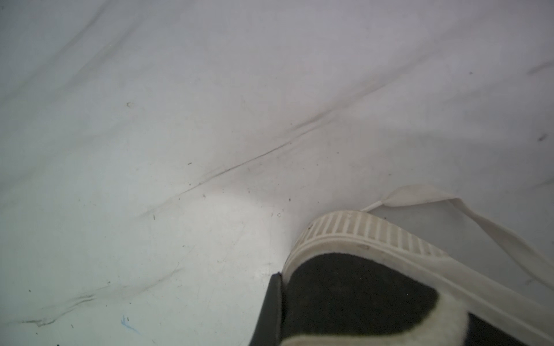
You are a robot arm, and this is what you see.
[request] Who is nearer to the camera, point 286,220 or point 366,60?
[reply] point 366,60
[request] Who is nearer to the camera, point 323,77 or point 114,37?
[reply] point 323,77
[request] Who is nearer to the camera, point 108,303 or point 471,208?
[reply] point 471,208
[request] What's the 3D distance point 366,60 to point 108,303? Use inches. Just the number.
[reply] 10.2
